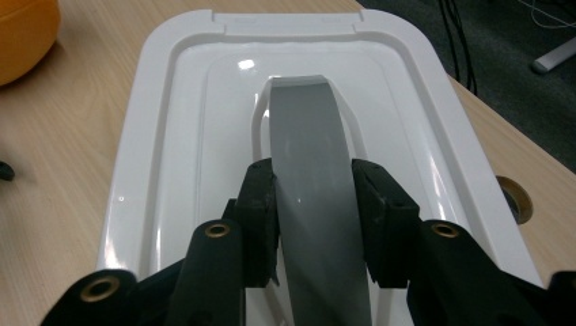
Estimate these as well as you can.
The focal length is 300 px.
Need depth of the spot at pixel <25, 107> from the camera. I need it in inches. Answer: 11.3 inches
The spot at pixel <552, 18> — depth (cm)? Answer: 150.9 centimetres
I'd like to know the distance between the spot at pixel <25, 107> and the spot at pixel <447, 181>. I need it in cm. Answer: 37.9 centimetres
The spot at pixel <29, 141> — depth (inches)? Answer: 10.7 inches
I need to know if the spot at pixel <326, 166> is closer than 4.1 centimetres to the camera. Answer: no
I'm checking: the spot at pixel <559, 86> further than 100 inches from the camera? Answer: no
